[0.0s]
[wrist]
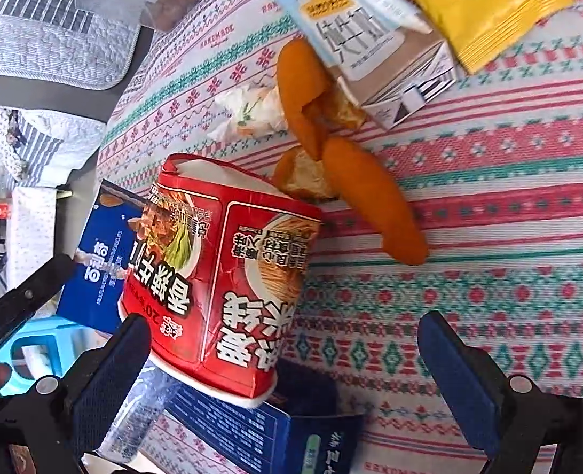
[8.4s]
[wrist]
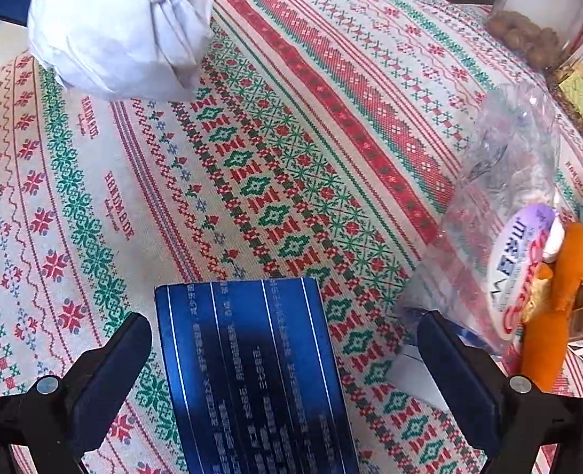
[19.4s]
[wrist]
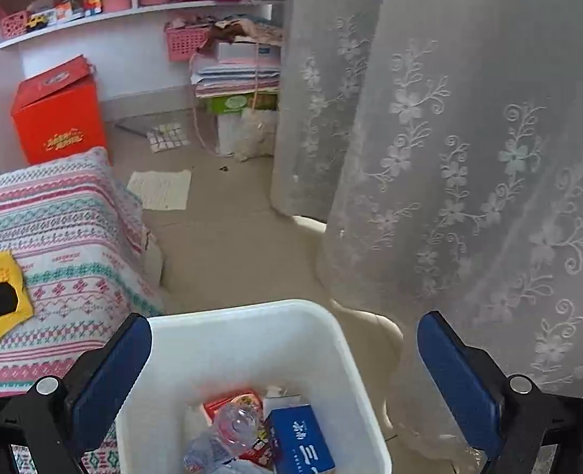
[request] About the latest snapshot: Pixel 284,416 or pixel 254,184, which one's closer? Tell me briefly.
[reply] Going with pixel 284,416.
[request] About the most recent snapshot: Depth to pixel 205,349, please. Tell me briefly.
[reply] Depth: 34.3 cm.
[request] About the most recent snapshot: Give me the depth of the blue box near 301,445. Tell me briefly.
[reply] Roughly 34.8 cm.
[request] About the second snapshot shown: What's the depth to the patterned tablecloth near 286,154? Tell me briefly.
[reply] Maybe 18.2 cm.
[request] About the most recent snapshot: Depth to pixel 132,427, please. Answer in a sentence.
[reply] It's roughly 23.8 cm from the lens.
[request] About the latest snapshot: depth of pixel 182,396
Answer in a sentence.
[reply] Pixel 182,396 sits about 38.2 cm away.
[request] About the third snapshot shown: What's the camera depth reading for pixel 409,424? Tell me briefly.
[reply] Looks like 42.5 cm.
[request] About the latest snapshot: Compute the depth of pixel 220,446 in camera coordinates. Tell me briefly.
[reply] Roughly 35.9 cm from the viewpoint.
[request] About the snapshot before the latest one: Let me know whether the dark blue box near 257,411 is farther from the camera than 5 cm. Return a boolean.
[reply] True
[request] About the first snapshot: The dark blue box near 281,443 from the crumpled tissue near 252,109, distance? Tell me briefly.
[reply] Roughly 18.1 cm in a straight line.
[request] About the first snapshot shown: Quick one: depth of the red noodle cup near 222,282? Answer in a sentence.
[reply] I'd say 12.5 cm.
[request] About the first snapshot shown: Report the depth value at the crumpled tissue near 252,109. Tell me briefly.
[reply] Somewhere near 18.2 cm.
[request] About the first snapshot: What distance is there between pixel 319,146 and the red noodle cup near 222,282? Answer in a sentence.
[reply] That's roughly 8.1 cm.
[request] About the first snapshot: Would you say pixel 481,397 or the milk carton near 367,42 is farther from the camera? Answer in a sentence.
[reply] That would be the milk carton near 367,42.
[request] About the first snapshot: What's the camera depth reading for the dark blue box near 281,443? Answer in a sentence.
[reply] Its depth is about 13.6 cm.
